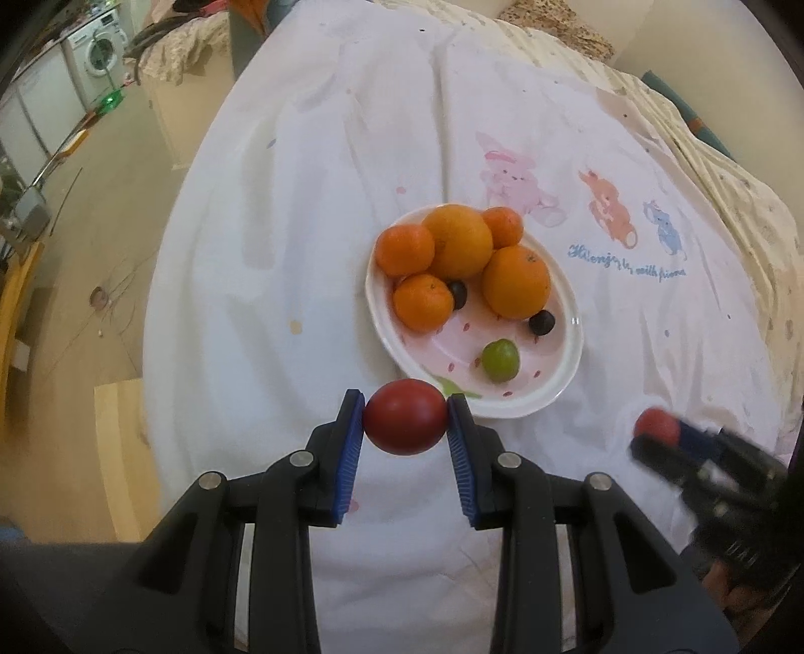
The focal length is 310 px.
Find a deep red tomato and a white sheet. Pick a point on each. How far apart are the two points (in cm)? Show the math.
Deep red tomato: at (404, 424), depth ≈ 9.9 cm
White sheet: at (301, 226), depth ≈ 22.8 cm
Gap across the image ≈ 13.7 cm
Depth gap = 22.8 - 9.9 = 12.9 cm
Distance = sqrt(gap across the image^2 + depth gap^2) = sqrt(13.7^2 + 12.9^2) = 18.8 cm
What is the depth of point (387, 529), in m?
0.172
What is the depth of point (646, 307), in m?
0.306
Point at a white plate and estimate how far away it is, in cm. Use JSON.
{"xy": [568, 362], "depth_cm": 23.8}
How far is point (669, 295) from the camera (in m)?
0.321
